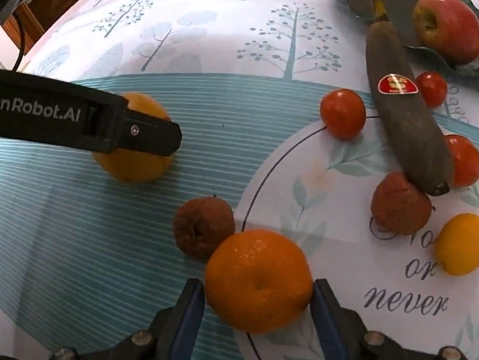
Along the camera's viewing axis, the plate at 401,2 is 0.208 m out.
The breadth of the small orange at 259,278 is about 0.045 m.
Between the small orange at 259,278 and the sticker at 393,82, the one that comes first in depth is the small orange.
